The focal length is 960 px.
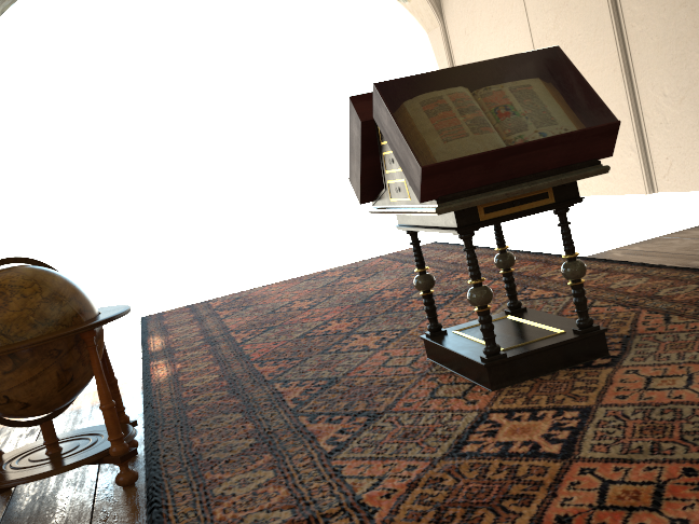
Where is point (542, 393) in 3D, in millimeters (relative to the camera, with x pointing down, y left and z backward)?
(747, -1096, -5386)

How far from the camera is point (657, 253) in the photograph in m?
9.20

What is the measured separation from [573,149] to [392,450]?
202 cm

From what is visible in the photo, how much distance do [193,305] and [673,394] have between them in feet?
33.1

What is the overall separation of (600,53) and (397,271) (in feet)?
18.6

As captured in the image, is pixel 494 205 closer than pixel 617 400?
No

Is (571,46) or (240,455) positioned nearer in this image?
(240,455)

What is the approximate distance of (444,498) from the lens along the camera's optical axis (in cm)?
417

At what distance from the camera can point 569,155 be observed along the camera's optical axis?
5517 millimetres

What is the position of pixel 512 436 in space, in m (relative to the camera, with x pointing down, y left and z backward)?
(0.88, -0.82, -4.78)

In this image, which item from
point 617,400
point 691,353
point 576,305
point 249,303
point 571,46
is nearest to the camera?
point 617,400

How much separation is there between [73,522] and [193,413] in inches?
73.0

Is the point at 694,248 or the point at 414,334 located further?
the point at 694,248

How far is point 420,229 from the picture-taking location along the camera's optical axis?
6.29 metres

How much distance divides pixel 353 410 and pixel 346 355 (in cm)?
179

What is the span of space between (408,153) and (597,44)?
11.0 metres

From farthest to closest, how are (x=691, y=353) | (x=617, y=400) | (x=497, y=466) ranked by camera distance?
1. (x=691, y=353)
2. (x=617, y=400)
3. (x=497, y=466)

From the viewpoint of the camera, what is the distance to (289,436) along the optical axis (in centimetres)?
581

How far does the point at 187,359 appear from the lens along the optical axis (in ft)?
31.1

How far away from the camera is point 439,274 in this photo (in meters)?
11.2

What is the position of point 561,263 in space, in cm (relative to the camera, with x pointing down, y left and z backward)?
(2, -221, -985)

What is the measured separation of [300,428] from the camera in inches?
232

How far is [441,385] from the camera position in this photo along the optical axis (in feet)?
20.1
